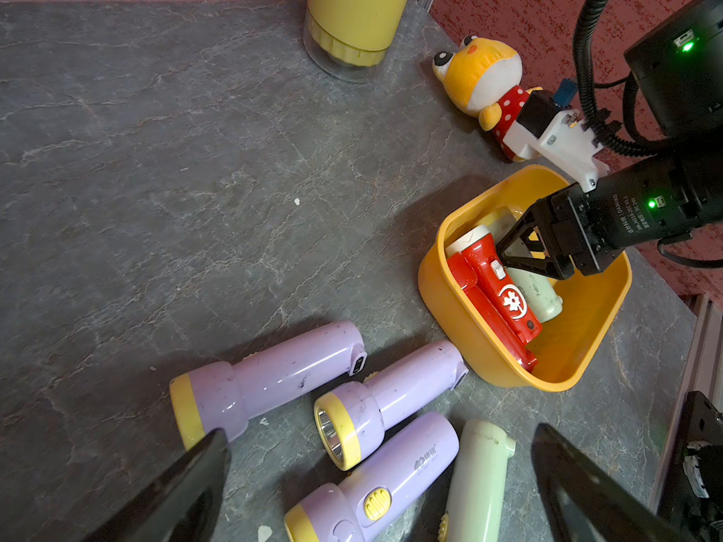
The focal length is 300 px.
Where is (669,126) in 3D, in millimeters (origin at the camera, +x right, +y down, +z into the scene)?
(194, -85, 178)

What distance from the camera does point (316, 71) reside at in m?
0.39

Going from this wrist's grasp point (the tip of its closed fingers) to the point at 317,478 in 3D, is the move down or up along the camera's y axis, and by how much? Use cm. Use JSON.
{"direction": "down", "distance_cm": 8.4}

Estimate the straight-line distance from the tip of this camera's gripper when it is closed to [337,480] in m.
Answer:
0.15

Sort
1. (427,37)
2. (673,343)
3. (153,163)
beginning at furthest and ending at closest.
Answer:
(427,37) > (673,343) > (153,163)

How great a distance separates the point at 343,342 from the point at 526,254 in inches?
8.75

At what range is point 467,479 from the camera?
0.698 ft

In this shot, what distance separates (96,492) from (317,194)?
25.2 centimetres

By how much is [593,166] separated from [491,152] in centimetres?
22.6

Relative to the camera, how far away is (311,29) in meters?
0.37

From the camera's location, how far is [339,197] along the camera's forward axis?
320 mm

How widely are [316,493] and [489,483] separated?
0.12 meters

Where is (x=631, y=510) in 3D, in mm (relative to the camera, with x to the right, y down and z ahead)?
(56, 46, 60)

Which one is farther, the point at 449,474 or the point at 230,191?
the point at 230,191

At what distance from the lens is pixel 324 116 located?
0.36 m

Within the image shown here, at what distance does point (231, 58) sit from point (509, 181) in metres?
0.34

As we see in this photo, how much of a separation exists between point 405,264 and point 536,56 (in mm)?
482

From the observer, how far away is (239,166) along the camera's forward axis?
11.69 inches

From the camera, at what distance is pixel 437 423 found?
21.7cm

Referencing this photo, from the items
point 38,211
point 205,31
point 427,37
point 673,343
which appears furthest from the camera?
point 427,37

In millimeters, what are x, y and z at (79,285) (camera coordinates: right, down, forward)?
(-190, 9, 219)

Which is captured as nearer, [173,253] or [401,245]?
[173,253]

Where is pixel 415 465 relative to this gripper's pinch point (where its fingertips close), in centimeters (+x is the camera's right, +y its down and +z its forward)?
(2.9, 6.9, 10.1)

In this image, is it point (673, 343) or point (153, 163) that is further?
point (673, 343)

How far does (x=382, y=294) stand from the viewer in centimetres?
28.8

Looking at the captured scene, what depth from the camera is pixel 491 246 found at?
0.983 ft

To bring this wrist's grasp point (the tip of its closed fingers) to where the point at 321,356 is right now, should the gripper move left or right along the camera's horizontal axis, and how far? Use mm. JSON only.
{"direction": "left", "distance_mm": 33}
